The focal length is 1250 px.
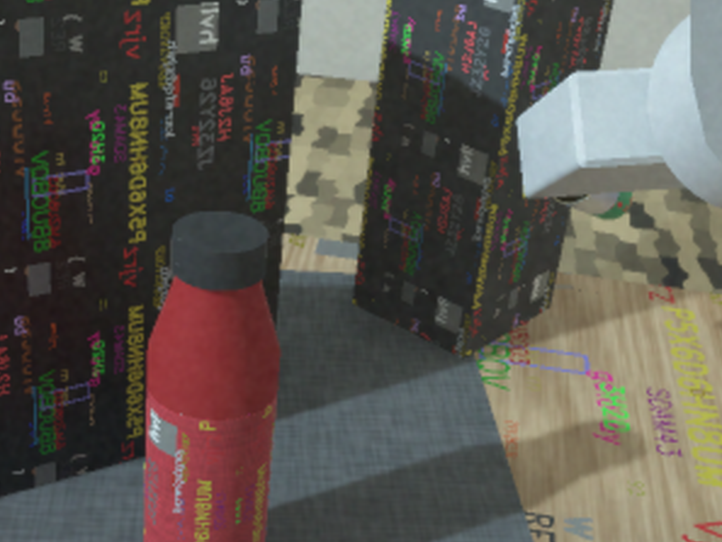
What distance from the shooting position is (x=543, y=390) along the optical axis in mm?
593

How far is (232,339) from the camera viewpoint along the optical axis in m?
0.389

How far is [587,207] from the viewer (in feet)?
1.736

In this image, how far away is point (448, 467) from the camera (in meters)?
0.528

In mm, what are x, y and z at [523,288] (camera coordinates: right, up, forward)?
(82, -9, 631)

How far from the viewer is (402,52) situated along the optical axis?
1.898 ft

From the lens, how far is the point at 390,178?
606 millimetres

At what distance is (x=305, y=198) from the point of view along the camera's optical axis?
2887 mm

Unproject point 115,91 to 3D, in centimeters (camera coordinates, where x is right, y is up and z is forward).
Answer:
(-8.4, 6.2, 43.2)

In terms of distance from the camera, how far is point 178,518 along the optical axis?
416 millimetres

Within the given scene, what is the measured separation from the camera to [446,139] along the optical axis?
577 millimetres

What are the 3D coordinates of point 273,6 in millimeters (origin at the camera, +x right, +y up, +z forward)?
(-31, 95, 453)
